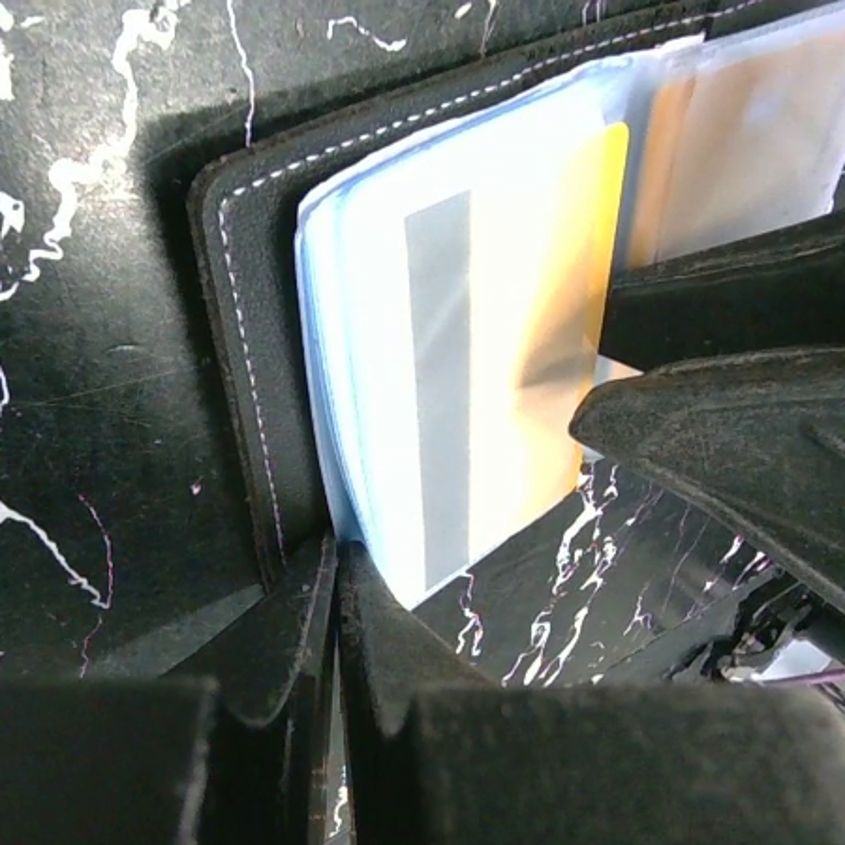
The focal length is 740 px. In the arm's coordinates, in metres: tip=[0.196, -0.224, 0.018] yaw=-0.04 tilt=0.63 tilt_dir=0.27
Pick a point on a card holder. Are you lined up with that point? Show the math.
Card holder: pixel (246, 198)
Going straight down, the gripper lands at: (322, 536)
Gap right in the picture ≈ -0.013 m
Gap up in the picture ≈ 0.075 m
Picture right, in the arm's axes = (cos(yaw), sin(yaw)) = (cos(-0.04), sin(-0.04)) = (0.999, -0.040)
Picture up, in the arm's axes = (-sin(yaw), cos(yaw)) = (0.040, 0.999)
Move = gap right × picture right + gap up × picture up = -0.013 × (0.999, -0.040) + 0.075 × (0.040, 0.999) = (-0.010, 0.075) m
Target = tip + move = (0.196, -0.224) + (-0.010, 0.075) = (0.186, -0.149) m
Distance to move = √((-0.010)² + 0.075²) = 0.076 m
Lined up (within 0.02 m)? 0.076 ≥ 0.02, so no
